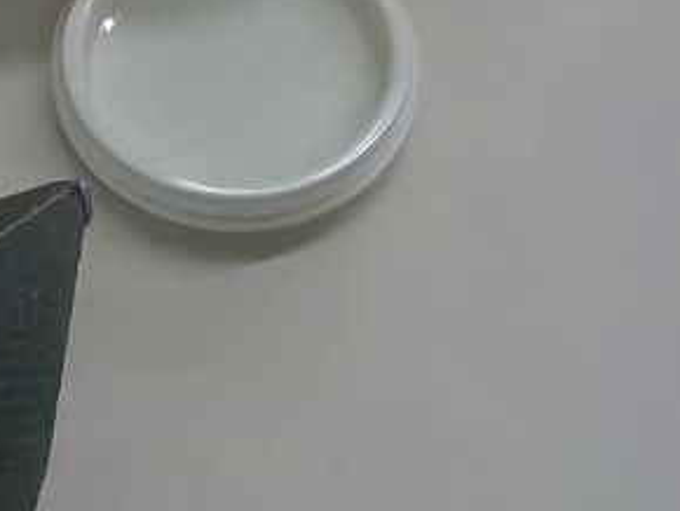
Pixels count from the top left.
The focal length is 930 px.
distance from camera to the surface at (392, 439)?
7.3 in or so.
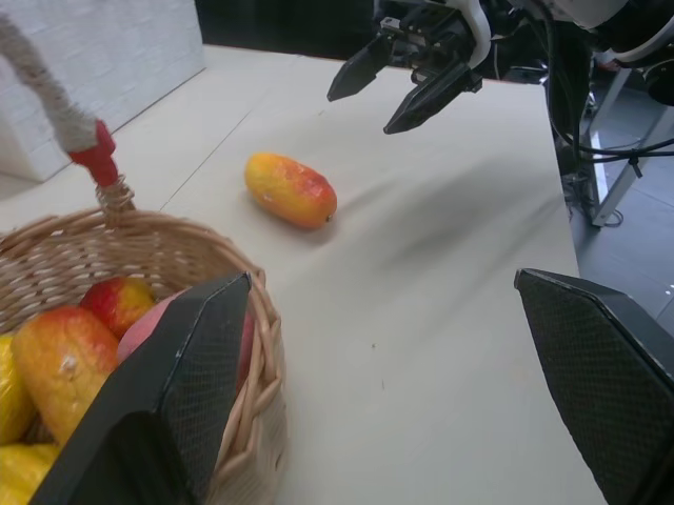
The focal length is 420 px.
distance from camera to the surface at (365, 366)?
11.1 in or so.
